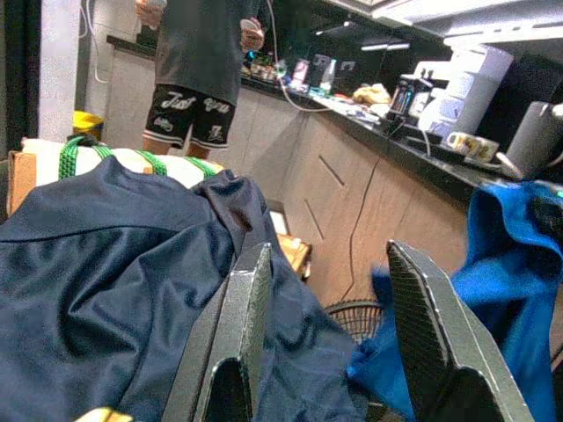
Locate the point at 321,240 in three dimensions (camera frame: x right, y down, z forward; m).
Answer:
(0.135, 0.107, 1.304)

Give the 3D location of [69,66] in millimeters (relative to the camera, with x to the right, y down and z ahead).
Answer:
(-559, -376, 921)

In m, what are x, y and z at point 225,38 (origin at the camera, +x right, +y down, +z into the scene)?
(-0.181, -0.531, 1.093)

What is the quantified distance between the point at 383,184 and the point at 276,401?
839 mm

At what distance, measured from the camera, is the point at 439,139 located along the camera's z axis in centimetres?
107.1

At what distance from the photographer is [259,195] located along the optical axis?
1.396 ft

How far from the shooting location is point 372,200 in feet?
3.383

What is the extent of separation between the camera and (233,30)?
1098 millimetres

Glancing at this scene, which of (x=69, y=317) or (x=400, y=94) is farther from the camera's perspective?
(x=400, y=94)

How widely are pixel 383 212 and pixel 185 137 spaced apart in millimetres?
698

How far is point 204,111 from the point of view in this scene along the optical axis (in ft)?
3.885

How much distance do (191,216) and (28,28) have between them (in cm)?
77.0

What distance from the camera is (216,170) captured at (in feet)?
1.625

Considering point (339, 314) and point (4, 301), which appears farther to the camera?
point (339, 314)

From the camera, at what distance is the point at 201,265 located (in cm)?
27.7

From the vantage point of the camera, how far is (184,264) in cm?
26.9

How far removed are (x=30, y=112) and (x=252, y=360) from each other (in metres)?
1.009

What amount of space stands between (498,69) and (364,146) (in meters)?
0.532

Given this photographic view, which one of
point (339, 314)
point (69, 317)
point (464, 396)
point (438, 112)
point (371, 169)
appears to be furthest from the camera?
point (438, 112)

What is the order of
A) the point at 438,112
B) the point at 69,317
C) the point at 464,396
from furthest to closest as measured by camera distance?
the point at 438,112 > the point at 69,317 > the point at 464,396

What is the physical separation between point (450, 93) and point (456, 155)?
0.327 metres

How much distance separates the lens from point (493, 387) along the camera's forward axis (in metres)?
0.062

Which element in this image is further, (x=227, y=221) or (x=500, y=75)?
(x=500, y=75)
